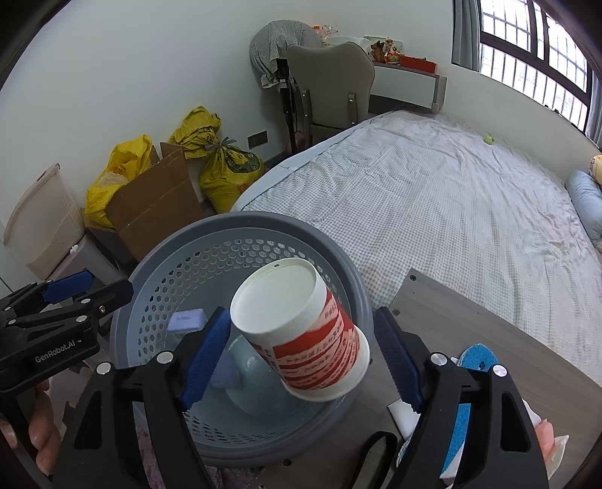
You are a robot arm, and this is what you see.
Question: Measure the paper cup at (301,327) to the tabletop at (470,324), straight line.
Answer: distance from the paper cup at (301,327) to the tabletop at (470,324) is roughly 20.1 cm

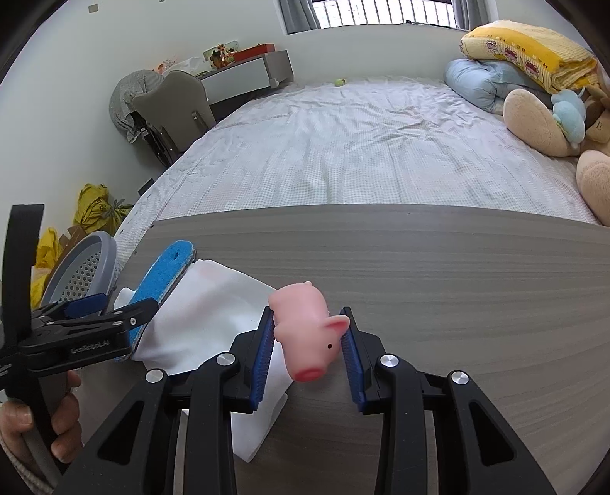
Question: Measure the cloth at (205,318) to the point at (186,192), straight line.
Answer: distance from the cloth at (205,318) to the point at (186,192) is roughly 48.4 cm

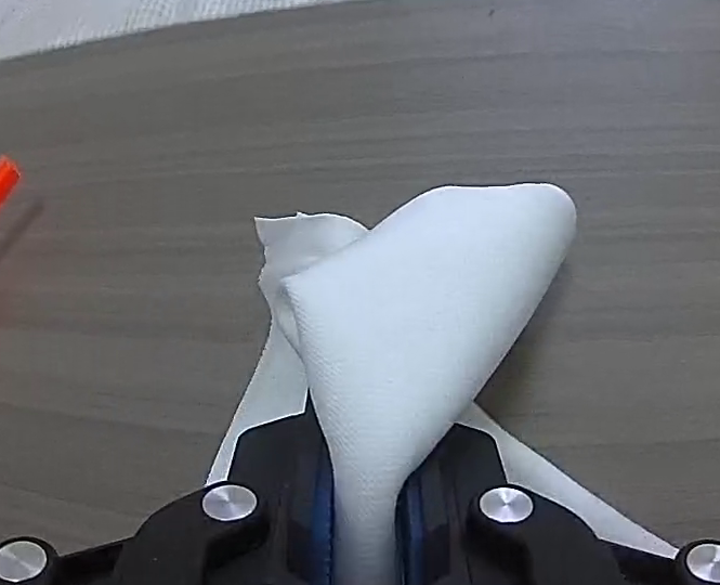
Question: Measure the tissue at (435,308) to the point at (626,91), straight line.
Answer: distance from the tissue at (435,308) to the point at (626,91) is roughly 10.2 cm

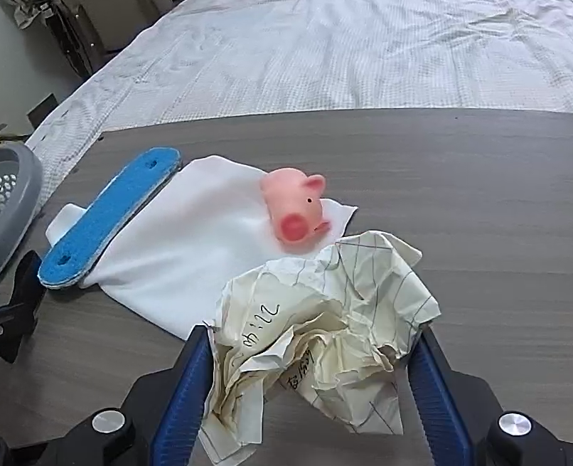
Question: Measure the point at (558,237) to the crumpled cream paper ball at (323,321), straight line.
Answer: distance from the point at (558,237) to the crumpled cream paper ball at (323,321) is roughly 15.9 cm

